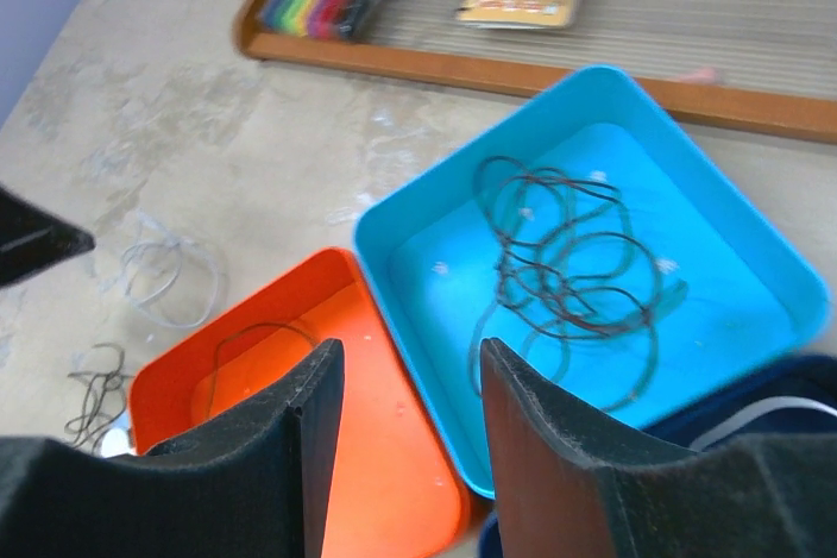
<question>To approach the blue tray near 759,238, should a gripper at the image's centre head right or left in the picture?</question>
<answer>right</answer>
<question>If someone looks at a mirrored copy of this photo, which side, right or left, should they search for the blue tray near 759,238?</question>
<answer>left</answer>
